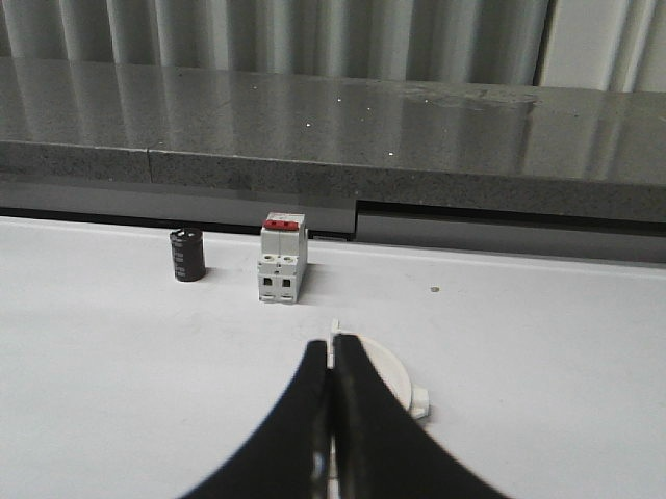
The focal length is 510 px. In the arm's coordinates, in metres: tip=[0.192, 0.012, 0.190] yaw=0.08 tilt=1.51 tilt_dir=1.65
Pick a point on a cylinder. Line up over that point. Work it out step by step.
Cylinder: pixel (185, 239)
Going straight down, the gripper lands: below the picture
Offset right in the picture ≈ -0.144 m
Offset up in the picture ≈ 0.354 m
Picture right, in the arm's axes = (cos(yaw), sin(yaw)) = (cos(0.08), sin(0.08)) = (0.997, 0.080)
Picture up, in the arm's axes = (-sin(yaw), cos(yaw)) = (-0.080, 0.997)
Move = offset right × picture right + offset up × picture up = -0.144 × (0.997, 0.080) + 0.354 × (-0.080, 0.997) = (-0.172, 0.341) m
New position = tip + move = (0.192, 0.012) + (-0.172, 0.341) = (0.020, 0.353) m
Distance to move = √((-0.172)² + 0.341²) = 0.382 m
Lined up already (within 0.02 m)? 0.382 ≥ 0.02, so no
